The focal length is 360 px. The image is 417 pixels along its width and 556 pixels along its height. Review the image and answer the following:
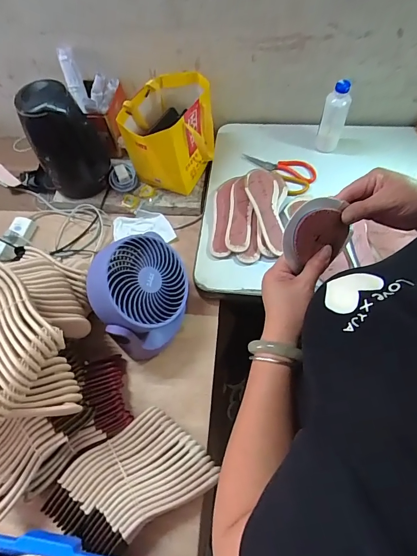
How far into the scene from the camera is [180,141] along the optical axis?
80.5cm

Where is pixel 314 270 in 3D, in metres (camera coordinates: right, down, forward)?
(0.129, -0.009, 0.431)

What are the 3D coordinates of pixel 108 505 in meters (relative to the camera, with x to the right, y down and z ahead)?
(-0.162, 0.368, 0.576)

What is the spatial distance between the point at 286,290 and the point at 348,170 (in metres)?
0.63

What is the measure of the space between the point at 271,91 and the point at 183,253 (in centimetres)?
48.7

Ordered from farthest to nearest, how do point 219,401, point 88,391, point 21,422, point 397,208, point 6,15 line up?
point 219,401
point 6,15
point 88,391
point 21,422
point 397,208

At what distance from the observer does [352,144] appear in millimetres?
933

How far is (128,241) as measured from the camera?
0.64 metres

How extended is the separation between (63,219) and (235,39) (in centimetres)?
60.9

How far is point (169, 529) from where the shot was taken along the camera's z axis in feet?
2.03

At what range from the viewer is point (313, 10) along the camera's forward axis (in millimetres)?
763

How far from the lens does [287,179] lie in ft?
2.92

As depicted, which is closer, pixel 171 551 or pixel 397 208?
pixel 397 208

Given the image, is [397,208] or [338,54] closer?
[397,208]

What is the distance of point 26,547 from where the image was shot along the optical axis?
1.589ft

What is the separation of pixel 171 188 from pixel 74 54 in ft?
1.29

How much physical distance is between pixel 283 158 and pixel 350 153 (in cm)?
17.4

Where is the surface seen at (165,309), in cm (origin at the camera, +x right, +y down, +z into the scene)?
(-8.1, 5.9, 66.9)

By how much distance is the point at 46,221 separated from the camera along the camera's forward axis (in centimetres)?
95.4

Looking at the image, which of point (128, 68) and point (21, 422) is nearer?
point (21, 422)

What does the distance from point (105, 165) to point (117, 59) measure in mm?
269

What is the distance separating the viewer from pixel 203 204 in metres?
0.93

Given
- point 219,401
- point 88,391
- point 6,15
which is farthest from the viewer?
point 219,401
